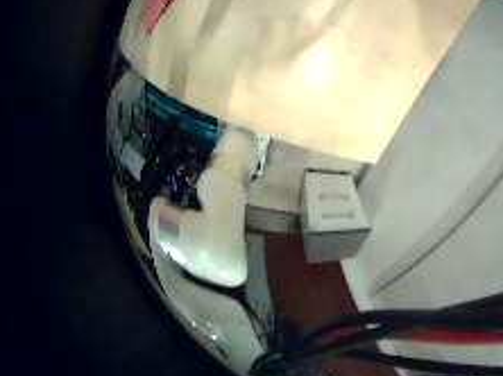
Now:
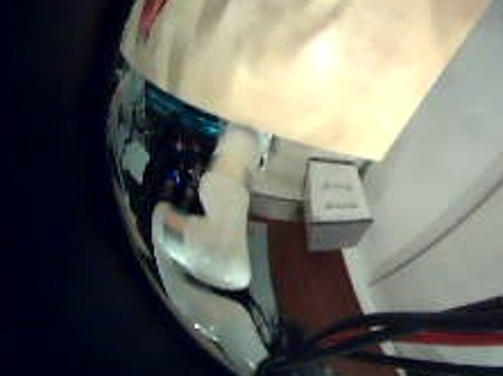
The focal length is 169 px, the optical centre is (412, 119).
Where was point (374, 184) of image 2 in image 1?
[371, 193]
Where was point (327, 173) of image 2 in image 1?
[323, 183]
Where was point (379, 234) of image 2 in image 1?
[377, 243]
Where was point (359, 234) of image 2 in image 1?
[357, 245]
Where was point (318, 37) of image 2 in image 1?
[315, 44]
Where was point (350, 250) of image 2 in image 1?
[349, 261]
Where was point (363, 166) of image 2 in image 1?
[359, 175]
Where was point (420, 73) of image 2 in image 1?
[411, 77]
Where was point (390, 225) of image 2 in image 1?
[388, 232]
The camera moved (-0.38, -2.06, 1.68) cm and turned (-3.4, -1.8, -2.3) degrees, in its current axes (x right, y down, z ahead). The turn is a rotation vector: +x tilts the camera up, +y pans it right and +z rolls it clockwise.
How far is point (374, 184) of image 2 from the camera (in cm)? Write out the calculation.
Same point in image 1: (371, 193)
Lens distortion: small
With the camera's turn undone = (371, 193) rotated by (3.4, 1.8, 2.3) degrees = (375, 179)
Disparity in y = 179 - 184 = -5 px, too small to triangulate
Depth by eye ≈ 120.7 cm
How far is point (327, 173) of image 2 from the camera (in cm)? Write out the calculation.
Same point in image 1: (323, 183)
Lens distortion: too large to triangulate
Depth by eye ≈ 114.6 cm
